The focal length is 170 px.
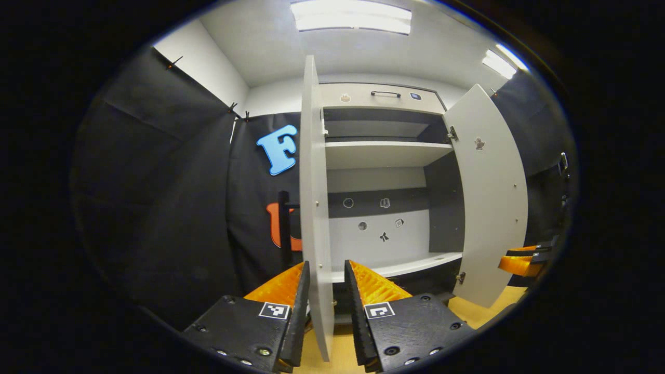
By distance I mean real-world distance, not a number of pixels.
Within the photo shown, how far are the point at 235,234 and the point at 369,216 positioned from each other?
63.7cm

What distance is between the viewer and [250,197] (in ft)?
2.454

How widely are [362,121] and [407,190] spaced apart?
1.145ft

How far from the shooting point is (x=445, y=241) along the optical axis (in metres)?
0.476

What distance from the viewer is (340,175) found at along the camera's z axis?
2.102 feet

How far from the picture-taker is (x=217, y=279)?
1.632 ft

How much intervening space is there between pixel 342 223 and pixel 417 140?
515mm

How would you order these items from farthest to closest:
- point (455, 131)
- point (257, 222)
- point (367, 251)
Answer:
point (257, 222)
point (367, 251)
point (455, 131)

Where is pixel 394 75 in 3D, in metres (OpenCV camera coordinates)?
(0.842, -1.742, 1.618)

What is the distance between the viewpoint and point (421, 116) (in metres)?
0.452

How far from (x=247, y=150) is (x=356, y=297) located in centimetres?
92.6

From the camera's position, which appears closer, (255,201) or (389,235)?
(389,235)

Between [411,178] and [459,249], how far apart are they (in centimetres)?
37.1

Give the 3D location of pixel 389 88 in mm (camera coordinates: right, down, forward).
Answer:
(198, -392, 445)

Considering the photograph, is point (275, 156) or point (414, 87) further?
point (275, 156)

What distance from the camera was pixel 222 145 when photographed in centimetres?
70.1

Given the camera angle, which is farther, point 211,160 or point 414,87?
point 211,160

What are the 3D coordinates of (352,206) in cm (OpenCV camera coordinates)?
(7.9, 7.3, 62.1)

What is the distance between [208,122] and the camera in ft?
1.917

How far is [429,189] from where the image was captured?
59.8 centimetres

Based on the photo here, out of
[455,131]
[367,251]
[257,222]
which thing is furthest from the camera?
[257,222]

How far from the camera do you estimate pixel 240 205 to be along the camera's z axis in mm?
728

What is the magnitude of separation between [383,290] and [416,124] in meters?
0.618
